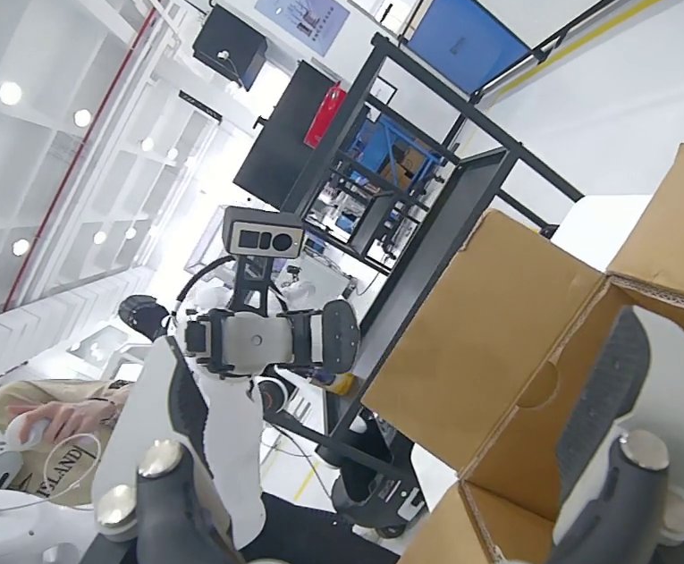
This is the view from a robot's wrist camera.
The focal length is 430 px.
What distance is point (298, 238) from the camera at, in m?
0.399
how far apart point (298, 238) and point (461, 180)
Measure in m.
0.827
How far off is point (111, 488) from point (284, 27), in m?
4.362
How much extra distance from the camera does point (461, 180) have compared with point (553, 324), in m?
0.751
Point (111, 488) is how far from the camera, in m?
0.085
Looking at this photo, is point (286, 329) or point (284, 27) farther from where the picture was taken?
point (284, 27)
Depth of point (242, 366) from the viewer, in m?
0.363
